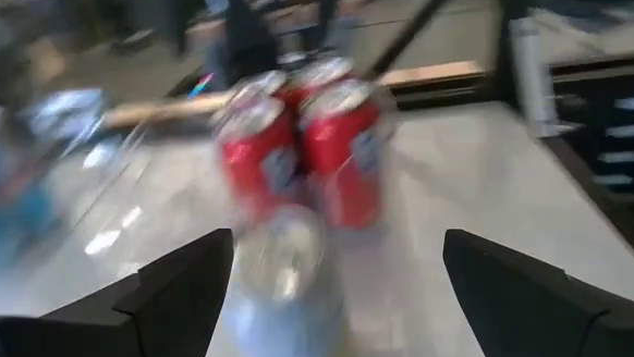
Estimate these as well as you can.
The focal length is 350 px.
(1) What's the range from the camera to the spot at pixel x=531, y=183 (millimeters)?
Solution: Roughly 362 mm from the viewpoint.
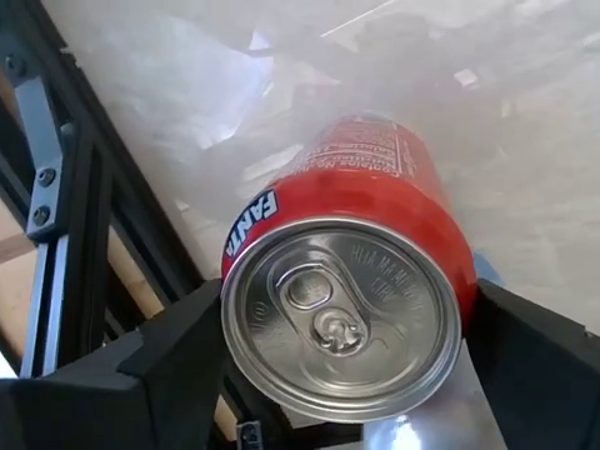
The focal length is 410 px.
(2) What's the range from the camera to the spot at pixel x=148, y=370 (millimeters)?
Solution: Roughly 63 mm from the viewpoint.
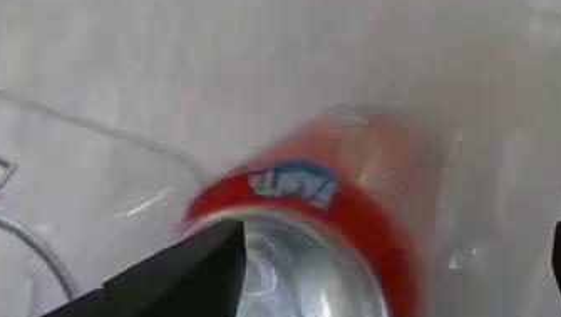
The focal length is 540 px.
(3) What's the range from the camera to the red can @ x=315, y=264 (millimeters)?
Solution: Roughly 114 mm from the viewpoint.
